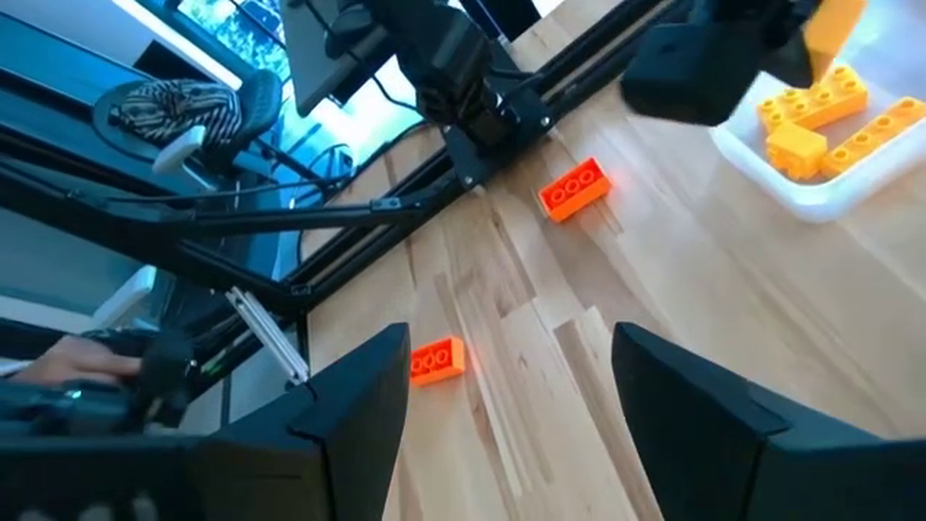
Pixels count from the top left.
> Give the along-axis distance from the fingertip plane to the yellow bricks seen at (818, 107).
Roughly 27.2 centimeters.
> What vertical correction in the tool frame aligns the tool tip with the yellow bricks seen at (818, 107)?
Up 4.1 centimeters.
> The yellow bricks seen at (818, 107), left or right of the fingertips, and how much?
Right 24.7 centimeters.
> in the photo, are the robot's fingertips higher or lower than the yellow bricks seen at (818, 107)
Lower.
